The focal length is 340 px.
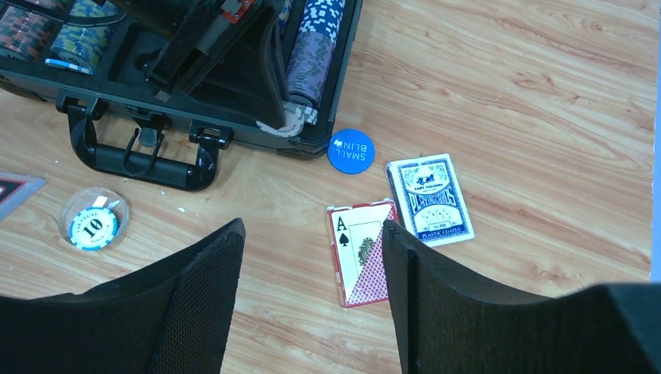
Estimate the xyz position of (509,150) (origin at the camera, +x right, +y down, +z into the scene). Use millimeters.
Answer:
(207, -39, 378)

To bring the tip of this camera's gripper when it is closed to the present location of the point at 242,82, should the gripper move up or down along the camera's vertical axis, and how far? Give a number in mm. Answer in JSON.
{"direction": "up", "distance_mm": 90}

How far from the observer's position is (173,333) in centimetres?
8.0

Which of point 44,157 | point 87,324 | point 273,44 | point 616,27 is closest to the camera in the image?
point 87,324

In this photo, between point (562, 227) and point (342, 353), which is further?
point (562, 227)

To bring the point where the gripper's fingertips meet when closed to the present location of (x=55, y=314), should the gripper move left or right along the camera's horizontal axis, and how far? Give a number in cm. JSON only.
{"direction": "left", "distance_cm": 3.1}

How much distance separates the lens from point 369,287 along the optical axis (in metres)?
0.299

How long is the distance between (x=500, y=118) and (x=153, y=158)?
375 millimetres

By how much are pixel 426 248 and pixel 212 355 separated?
0.254ft

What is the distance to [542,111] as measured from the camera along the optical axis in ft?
1.307

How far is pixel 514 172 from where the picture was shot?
1.217 ft

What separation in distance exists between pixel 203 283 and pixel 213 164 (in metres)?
0.228

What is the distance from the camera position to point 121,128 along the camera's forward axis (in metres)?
0.342

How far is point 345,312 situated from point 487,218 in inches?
7.00

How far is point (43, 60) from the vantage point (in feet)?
0.987

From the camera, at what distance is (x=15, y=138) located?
1.079 ft

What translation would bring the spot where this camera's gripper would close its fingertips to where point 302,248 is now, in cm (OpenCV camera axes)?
(-1.8, 4.2, 17.5)

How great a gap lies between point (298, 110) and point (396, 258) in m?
0.183

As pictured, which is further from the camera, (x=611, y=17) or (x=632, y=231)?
(x=611, y=17)

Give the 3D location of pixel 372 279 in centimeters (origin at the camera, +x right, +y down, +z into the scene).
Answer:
(4.1, 8.5, 30.2)

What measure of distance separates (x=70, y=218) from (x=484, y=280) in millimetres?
356

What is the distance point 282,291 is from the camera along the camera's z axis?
311 mm

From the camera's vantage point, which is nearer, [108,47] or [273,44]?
[273,44]

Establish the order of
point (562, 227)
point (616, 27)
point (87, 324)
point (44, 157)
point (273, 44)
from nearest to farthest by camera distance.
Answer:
point (87, 324), point (273, 44), point (44, 157), point (562, 227), point (616, 27)

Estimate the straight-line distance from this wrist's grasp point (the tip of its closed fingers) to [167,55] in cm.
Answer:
12.8

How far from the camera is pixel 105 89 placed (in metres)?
0.297

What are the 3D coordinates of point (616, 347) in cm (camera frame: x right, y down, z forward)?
(2.9, 1.7, 3.4)
